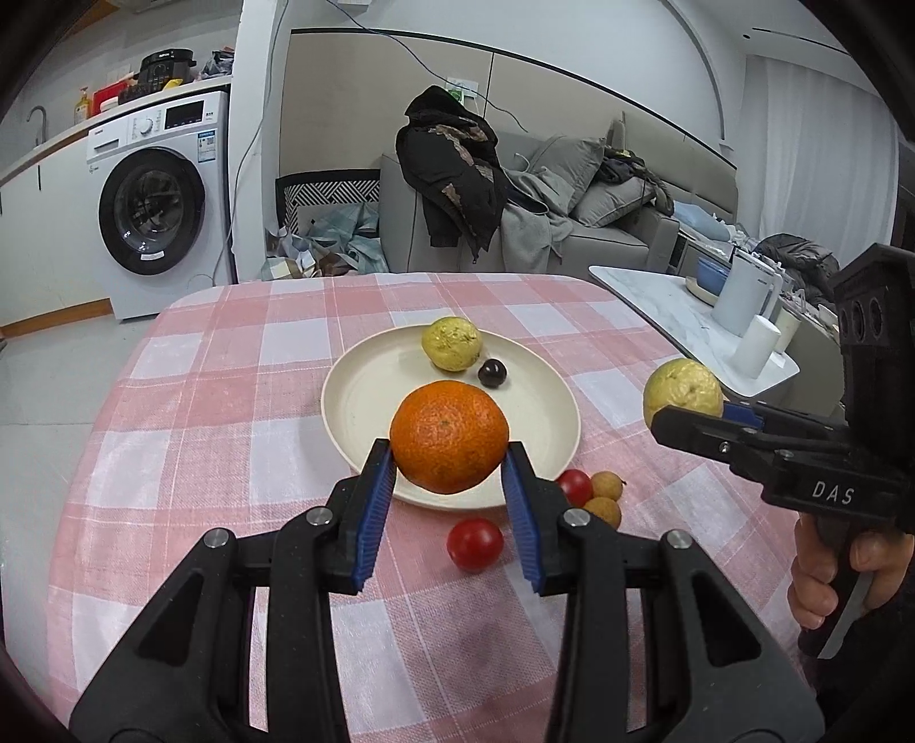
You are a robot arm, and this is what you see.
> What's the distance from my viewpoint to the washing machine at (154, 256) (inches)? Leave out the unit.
44.6
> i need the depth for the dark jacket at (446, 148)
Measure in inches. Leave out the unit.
46.9
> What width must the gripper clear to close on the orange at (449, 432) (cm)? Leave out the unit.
4.0
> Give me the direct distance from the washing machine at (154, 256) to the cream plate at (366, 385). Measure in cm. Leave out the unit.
155.4
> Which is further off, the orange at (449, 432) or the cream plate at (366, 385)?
cream plate
